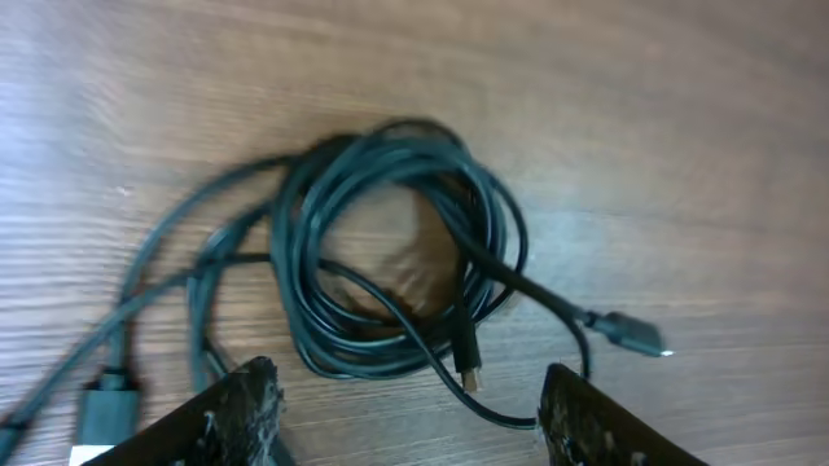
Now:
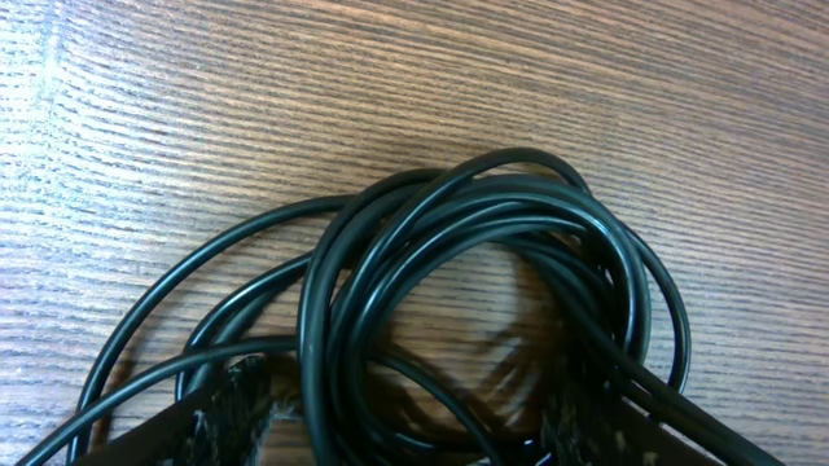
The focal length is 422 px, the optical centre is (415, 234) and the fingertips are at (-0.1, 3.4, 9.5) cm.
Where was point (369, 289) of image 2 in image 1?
[318, 212]
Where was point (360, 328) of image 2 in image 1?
[314, 237]
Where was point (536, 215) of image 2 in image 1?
[426, 161]
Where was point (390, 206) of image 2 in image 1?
[325, 157]
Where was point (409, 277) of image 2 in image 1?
[343, 203]
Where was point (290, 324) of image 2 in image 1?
[261, 247]
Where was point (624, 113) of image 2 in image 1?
[496, 91]
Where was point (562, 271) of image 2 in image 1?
[445, 200]
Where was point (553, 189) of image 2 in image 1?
[436, 143]
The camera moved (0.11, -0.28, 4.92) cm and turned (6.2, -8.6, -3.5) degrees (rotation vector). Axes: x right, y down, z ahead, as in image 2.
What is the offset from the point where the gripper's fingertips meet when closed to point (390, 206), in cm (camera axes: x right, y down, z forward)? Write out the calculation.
Match in image 1: (325, 157)
Lens distortion: small
Without the rotation = (325, 157) rotated by (-6.2, 8.6, 3.5) degrees = (394, 201)
Disparity in y = 201 − 206 = -5 px, too small to triangulate
Estimated depth ≈ 8.7 cm
Right of the camera = (x − centre x) × depth ÷ focal length = (390 − 415) × 8.7 ÷ 422 = -0.5 cm
Down from the camera = (y − centre y) × depth ÷ focal length = (206 − 234) × 8.7 ÷ 422 = -0.6 cm
Offset = (right, down, depth) − fingertips = (-0.5, -0.6, 8.7) − (-0.1, 3.4, 9.5) = (-0.4, -4.0, -0.8) cm
Between the fingers? no
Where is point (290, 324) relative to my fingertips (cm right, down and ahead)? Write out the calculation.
Match in image 1: (261, 247)
Lens distortion: small
Without the rotation = (261, 247) rotated by (-6.2, 8.6, 3.5) degrees = (327, 284)
Disparity in y = 284 − 324 = -40 px
Pixels from centre = 284 − 234 = 50 px
Depth = (focal length × move down − pixels from centre × move ahead) ÷ disparity = (422 × (-0.28) − 50 × 4.92) ÷ (-40) = (-118.16 − 246) ÷ (-40) = -364.16 ÷ (-40) = 9.1 cm
Right of the camera = (x − centre x) × depth ÷ focal length = (290 − 415) × 9.1 ÷ 422 = -2.7 cm
Down from the camera = (y − centre y) × depth ÷ focal length = (324 − 234) × 9.1 ÷ 422 = 1.9 cm
Offset = (right, down, depth) − fingertips = (-2.7, 1.9, 9.1) − (-0.1, 3.4, 9.5) = (-2.6, -1.5, -0.4) cm
Between the fingers? maybe
